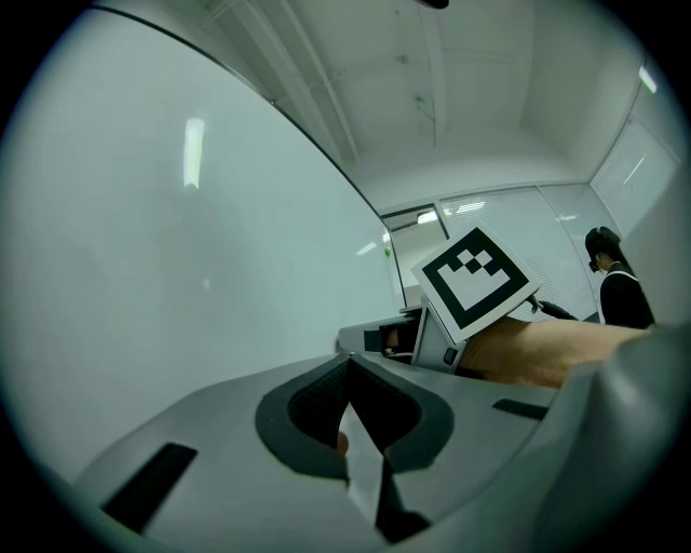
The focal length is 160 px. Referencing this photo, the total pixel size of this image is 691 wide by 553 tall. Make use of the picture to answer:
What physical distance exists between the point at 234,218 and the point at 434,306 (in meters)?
0.18

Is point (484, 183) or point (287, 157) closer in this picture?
point (287, 157)

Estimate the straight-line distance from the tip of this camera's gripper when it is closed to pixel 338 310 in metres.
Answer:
0.11

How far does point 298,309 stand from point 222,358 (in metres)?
0.08

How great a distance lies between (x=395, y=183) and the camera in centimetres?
148.9

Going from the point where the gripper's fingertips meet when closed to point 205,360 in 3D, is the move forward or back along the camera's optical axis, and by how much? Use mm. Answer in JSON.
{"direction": "back", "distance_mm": 29}

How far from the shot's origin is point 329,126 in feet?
4.63

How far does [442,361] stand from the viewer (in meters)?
0.09

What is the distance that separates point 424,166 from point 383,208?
2.397 feet

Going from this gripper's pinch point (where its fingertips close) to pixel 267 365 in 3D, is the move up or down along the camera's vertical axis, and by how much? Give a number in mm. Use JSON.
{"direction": "down", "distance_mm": 21}

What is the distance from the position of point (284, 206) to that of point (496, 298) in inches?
8.63

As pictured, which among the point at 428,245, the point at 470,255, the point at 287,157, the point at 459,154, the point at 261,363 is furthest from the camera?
the point at 428,245

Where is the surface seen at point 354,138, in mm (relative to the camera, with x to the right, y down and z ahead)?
(99, -1697, 1671)

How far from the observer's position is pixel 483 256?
0.09 m

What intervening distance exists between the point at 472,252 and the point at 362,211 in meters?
0.38

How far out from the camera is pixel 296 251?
18.5 cm

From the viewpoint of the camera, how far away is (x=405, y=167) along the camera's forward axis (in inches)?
59.78

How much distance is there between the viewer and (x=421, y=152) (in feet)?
4.96

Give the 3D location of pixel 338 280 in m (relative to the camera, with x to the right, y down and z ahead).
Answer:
(-0.012, 0.007, 0.241)

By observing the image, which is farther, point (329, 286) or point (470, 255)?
point (329, 286)

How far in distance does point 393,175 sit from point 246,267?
1.85m

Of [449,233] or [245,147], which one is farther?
[449,233]

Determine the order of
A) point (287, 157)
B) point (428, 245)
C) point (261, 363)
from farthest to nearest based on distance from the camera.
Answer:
1. point (428, 245)
2. point (287, 157)
3. point (261, 363)

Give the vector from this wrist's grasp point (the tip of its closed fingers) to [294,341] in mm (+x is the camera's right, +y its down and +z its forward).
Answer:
(-59, 11, 37)

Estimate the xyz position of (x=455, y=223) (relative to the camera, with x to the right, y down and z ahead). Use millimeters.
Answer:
(906, -440, 1184)

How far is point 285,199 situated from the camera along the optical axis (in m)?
0.19

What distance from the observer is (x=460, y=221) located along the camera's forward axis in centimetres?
116.9
